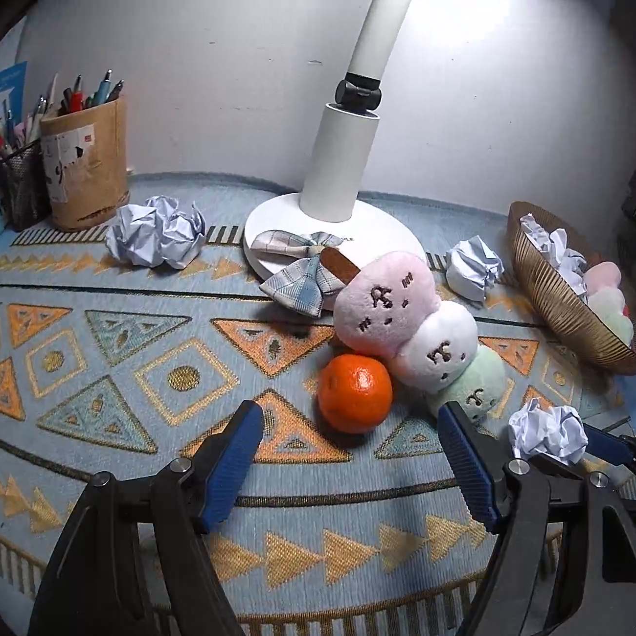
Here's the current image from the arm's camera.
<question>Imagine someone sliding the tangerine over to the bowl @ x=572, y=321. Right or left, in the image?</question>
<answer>right</answer>
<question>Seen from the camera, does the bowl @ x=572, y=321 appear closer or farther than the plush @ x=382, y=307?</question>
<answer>farther</answer>
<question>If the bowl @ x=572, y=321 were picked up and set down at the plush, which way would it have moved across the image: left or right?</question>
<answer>left</answer>
